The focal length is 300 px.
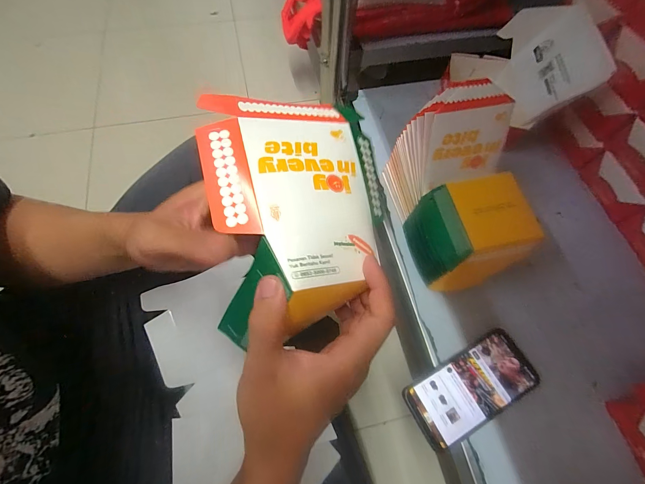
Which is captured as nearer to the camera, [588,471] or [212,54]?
[588,471]

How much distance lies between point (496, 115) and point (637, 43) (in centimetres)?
29.4

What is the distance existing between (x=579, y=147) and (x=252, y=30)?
102.1 cm

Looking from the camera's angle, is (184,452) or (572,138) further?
(572,138)

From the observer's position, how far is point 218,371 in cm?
42.7

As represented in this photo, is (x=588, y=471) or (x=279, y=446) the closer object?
(x=279, y=446)

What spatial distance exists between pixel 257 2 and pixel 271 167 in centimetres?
117.9

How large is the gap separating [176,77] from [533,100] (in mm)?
1093

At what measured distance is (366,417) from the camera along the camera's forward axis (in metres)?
0.55

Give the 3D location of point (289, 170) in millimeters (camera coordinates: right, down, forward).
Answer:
(-27, -58, 246)

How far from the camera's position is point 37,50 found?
0.97m

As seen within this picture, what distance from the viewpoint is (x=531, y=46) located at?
1.757 feet

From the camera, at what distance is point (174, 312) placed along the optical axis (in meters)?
0.43

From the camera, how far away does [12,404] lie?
9.61 inches

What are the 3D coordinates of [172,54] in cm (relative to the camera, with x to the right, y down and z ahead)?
(-52.9, -66.3, 106.4)

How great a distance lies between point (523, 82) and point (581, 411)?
52.8 cm

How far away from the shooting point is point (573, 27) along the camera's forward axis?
48.8 cm

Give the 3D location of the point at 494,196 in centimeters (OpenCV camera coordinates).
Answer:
(20.5, -5.4, 35.8)

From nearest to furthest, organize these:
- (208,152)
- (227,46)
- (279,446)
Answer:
(279,446), (208,152), (227,46)

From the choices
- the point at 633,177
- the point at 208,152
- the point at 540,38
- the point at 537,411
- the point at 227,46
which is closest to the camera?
the point at 208,152

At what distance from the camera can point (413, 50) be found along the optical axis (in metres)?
0.70

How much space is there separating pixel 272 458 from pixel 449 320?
1.044 ft

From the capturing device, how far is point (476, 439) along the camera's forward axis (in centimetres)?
38.9
